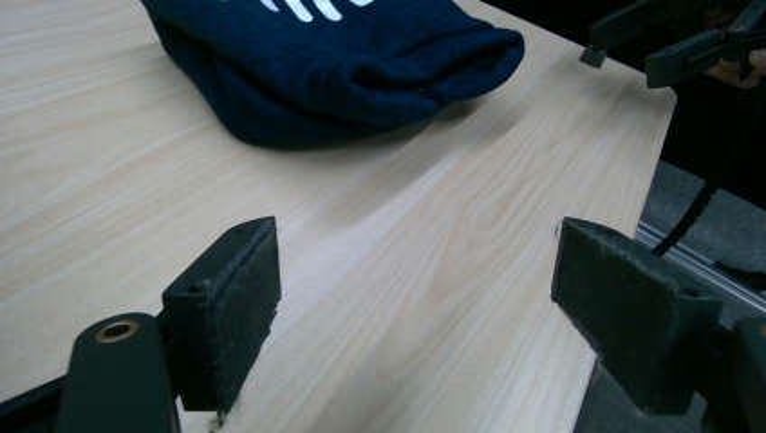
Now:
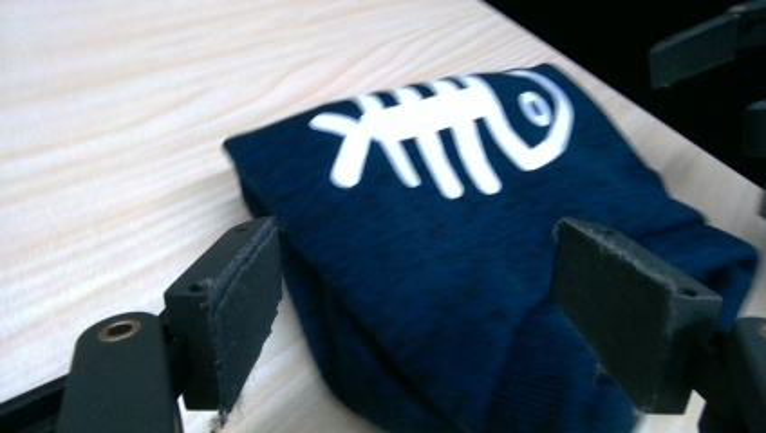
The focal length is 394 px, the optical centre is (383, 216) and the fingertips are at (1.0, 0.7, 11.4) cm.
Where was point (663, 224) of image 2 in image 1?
[456, 27]
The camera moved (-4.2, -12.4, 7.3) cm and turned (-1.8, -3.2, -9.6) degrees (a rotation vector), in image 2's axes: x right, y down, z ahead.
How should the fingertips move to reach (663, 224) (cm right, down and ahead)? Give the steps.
In image 1: (456, 27)
Lens distortion: small
Without the rotation = (456, 27) rotated by (1.8, 3.2, 9.6) degrees = (513, 26)
Shift in y = 26 - 224 = -198 px
Pixels from centre = 26 - 216 = -190 px
Depth = (focal length * move down - pixels from centre * move ahead) / shift = (394 * (-12.4) - (-190) * 7.3) / (-198) = (-4885.6 - (-1387)) / (-198) = -3498.6 / (-198) = 17.7 cm
Right of the camera ~ 12.8 cm
Down from the camera ~ 0.4 cm
Offset = (right, down, depth) - fingertips = (12.8, 0.4, 17.7) - (1.0, 0.7, 11.4) = (11.8, -0.3, 6.3) cm
Between the fingers? no
